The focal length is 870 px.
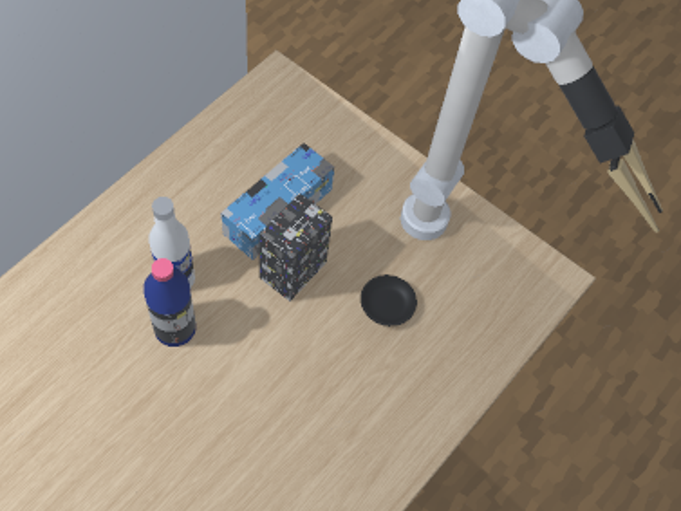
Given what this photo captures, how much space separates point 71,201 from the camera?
158.4cm

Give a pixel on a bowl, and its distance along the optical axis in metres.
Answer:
(389, 300), 1.420 metres

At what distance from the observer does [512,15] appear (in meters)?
1.023

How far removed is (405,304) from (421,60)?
63.08 inches

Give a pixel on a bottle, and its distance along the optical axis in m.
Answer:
[170,239], 1.256 m

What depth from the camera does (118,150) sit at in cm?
160.3

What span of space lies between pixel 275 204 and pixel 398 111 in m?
1.414

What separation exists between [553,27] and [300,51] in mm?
1876

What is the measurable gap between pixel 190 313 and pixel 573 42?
0.651 metres

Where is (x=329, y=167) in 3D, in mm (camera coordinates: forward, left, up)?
(1449, 19, 147)

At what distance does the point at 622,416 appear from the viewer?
233.4cm

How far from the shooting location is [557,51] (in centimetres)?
104.9

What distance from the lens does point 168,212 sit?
1.204m

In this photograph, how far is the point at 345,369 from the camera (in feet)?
4.473

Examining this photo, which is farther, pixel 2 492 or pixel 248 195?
pixel 248 195

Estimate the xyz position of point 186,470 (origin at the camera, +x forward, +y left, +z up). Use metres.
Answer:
(1.270, 0.224, -0.313)

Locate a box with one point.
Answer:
(295, 246)

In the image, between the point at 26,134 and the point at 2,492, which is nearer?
the point at 2,492

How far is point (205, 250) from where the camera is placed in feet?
4.724
